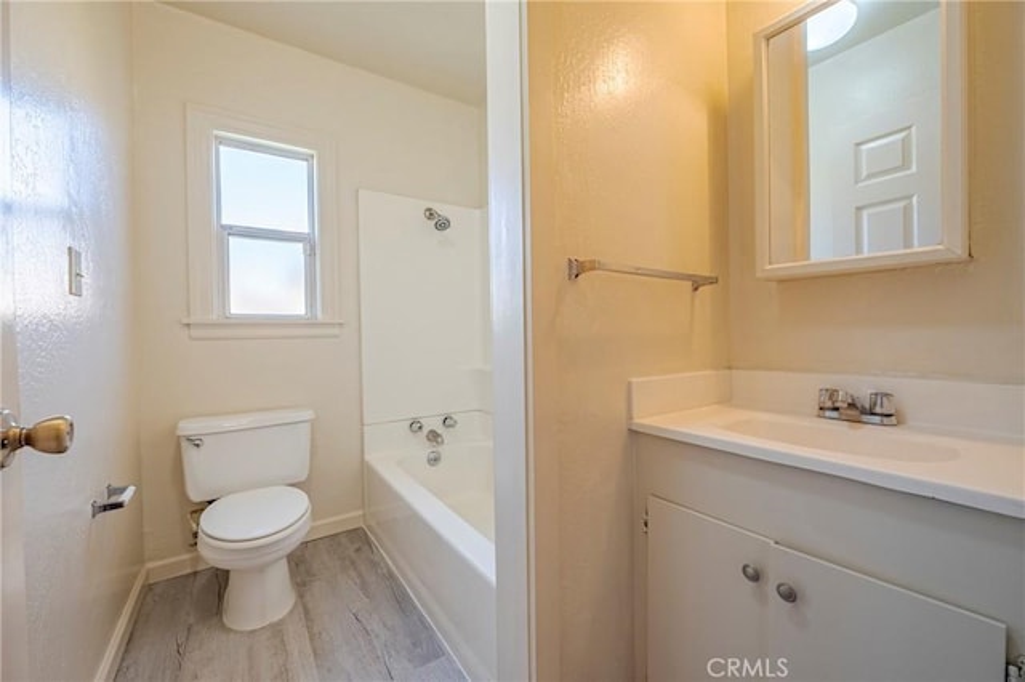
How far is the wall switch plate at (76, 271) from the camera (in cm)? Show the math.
Edge pixels: (75, 247), (76, 296)
Physical span ≈ 12.9 cm
Span in pixels = √((76 − 75)² + (296 − 247)²) = 49 px
Focal length ≈ 410 px
Depth = focal length × physical span ÷ span in pixels = 410 × 12.9 ÷ 49 = 107.9 cm
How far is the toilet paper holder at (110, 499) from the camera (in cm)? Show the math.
Edge pixels: (90, 504), (135, 490)
Physical span ≈ 13.1 cm
Span in pixels = √((135 − 90)² + (504 − 490)²) = 47 px
Depth = focal length × physical span ÷ span in pixels = 410 × 13.1 ÷ 47 = 114.3 cm
